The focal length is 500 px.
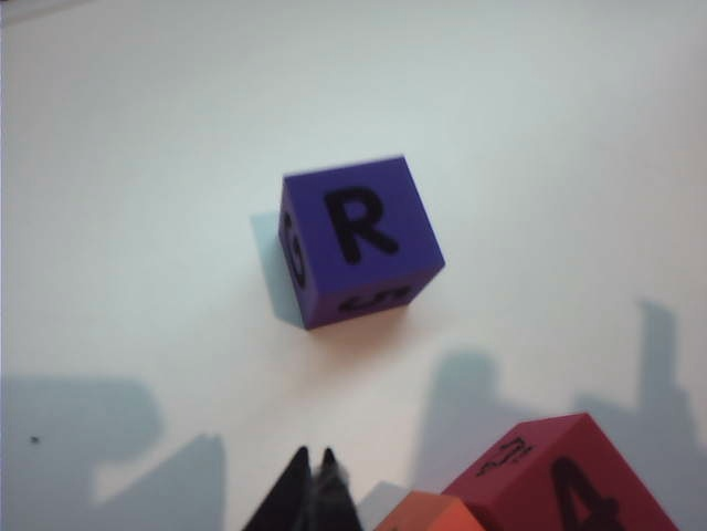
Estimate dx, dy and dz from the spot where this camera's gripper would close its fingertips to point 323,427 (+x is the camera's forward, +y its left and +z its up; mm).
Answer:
(111, 7, -28)

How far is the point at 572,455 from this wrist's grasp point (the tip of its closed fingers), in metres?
0.114

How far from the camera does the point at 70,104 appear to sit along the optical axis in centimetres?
23.7

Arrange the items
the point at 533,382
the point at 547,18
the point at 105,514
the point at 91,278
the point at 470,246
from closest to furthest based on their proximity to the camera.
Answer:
the point at 105,514 < the point at 91,278 < the point at 533,382 < the point at 470,246 < the point at 547,18

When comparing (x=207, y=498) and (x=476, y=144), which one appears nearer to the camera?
(x=207, y=498)

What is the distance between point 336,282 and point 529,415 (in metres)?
0.115

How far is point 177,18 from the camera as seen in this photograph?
0.269 meters

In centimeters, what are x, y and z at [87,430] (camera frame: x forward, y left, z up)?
(18.8, 10.3, -6.1)

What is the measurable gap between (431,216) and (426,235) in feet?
0.214

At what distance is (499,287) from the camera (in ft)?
0.810

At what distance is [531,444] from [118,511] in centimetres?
15.1

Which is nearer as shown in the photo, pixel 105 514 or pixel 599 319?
pixel 105 514

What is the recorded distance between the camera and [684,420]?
9.44 inches

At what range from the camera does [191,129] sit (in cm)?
24.5

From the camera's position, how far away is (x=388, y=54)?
289 millimetres

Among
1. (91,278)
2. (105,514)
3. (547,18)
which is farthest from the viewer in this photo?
(547,18)

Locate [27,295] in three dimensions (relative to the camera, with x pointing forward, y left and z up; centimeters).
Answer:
(20.1, 13.4, -1.2)

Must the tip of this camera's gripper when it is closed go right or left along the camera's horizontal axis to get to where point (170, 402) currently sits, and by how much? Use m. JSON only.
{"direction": "left", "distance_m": 0.066}

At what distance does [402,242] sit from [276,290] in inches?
2.63

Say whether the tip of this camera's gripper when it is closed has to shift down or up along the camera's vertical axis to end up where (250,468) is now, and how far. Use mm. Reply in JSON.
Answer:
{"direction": "down", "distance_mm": 40}

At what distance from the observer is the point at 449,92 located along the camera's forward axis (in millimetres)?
287

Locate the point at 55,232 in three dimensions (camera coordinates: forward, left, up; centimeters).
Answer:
(21.3, 13.0, 1.4)

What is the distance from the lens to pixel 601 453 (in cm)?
17.3

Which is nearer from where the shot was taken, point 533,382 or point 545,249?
point 533,382

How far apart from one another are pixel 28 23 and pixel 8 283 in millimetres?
139

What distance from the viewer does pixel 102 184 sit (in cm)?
22.5

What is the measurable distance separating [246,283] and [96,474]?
0.296ft
